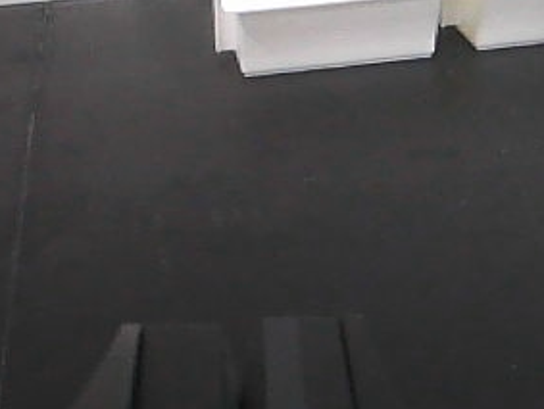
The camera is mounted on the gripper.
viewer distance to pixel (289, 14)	597 mm.
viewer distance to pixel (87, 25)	727 mm.
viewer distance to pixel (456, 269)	430 mm.
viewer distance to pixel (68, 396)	371 mm.
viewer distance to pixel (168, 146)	547 mm.
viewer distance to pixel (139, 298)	422 mm.
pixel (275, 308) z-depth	412 mm.
